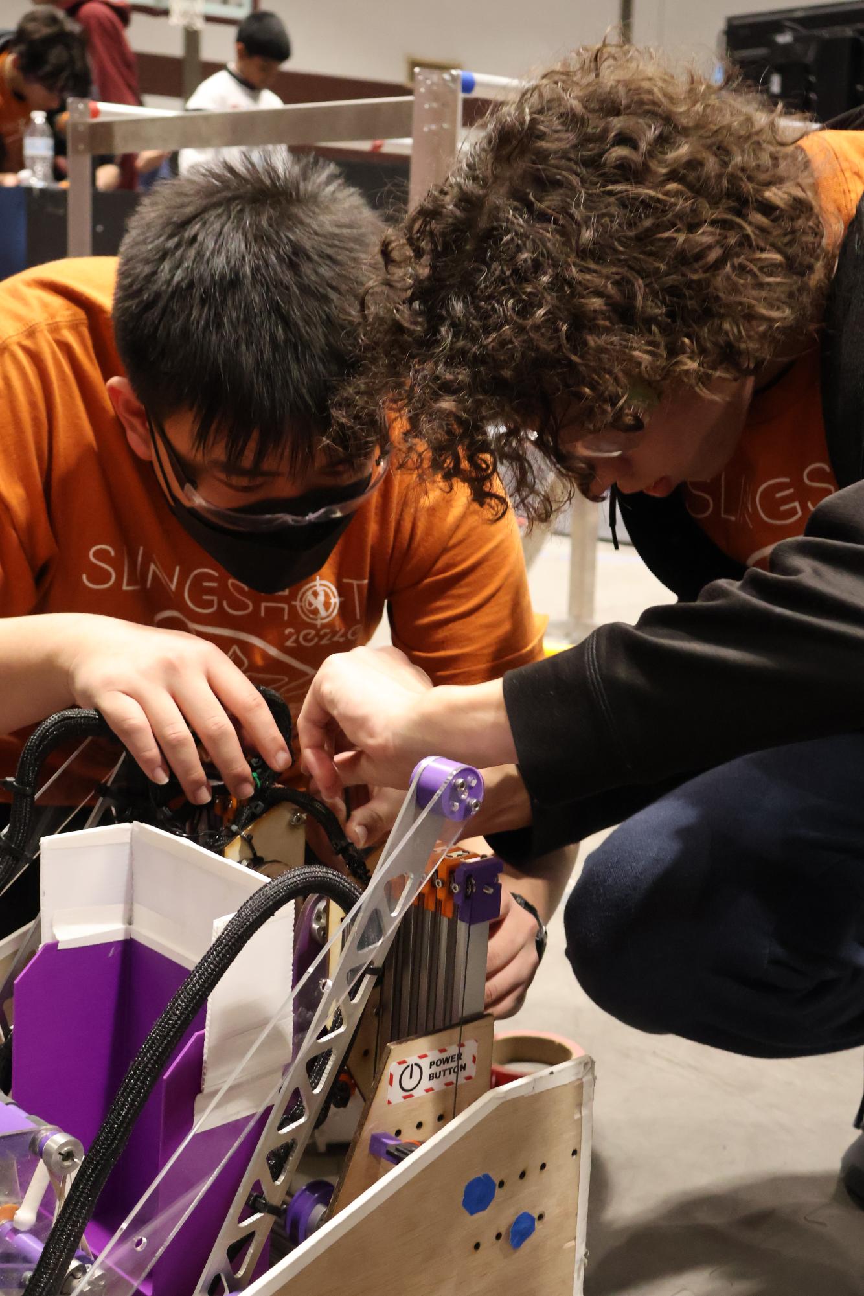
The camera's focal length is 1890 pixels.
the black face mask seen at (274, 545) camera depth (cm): 131
